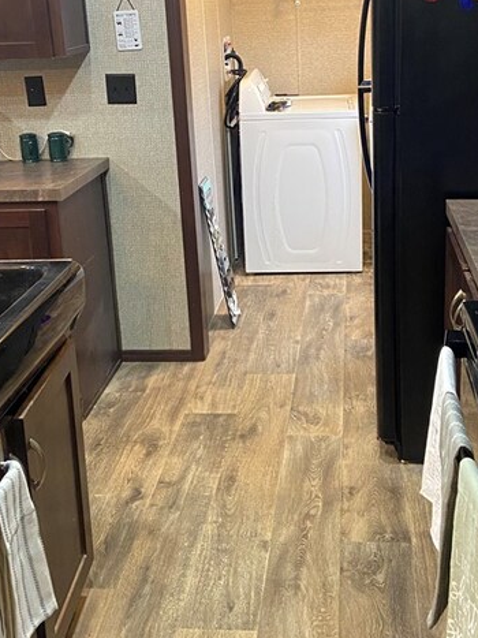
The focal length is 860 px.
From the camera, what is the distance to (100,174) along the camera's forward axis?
3402 millimetres

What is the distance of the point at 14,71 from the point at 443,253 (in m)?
1.86

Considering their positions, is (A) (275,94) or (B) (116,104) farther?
(A) (275,94)

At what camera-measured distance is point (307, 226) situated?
467 centimetres

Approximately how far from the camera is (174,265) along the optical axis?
3593mm

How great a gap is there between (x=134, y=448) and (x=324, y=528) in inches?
32.1

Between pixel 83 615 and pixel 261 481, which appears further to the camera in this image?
pixel 261 481

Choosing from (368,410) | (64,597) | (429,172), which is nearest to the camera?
(64,597)

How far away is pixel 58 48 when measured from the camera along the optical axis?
302cm

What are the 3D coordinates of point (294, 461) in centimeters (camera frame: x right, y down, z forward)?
(19, 47, 294)

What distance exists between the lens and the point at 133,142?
343 centimetres

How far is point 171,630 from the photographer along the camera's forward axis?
2.22m

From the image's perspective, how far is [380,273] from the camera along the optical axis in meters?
2.71

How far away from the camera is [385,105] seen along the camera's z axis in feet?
8.32

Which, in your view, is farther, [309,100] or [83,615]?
[309,100]

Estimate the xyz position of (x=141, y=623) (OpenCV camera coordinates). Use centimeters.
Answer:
(-25, 76, 225)

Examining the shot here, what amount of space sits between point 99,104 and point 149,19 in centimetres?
39

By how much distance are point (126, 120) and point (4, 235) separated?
76 centimetres

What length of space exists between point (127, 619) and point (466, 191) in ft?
5.01

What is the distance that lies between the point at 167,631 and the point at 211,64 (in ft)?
9.54

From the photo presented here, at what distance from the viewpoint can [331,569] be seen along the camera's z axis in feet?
7.88

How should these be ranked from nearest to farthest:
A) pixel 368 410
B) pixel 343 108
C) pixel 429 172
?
pixel 429 172 < pixel 368 410 < pixel 343 108

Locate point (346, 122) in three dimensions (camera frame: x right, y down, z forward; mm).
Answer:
(563, -1033, 4423)
